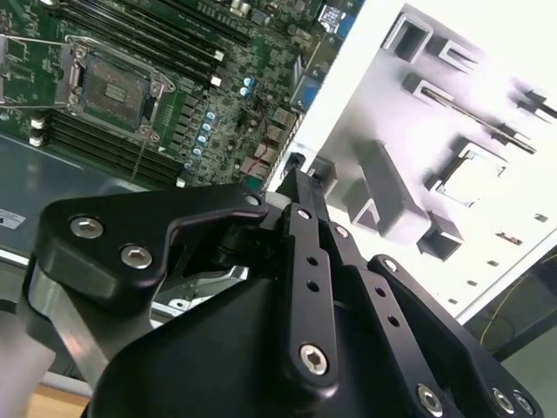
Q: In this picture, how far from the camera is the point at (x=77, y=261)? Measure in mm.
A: Roughly 64 millimeters
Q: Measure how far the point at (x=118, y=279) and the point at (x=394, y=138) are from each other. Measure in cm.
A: Roughly 34.1 centimeters
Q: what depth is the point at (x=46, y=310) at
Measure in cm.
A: Roughly 7.3 centimeters
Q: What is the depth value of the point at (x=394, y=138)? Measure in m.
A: Roughly 0.357 meters
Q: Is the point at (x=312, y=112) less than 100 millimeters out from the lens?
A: No
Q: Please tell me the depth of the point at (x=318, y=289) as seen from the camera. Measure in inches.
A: Roughly 3.3 inches
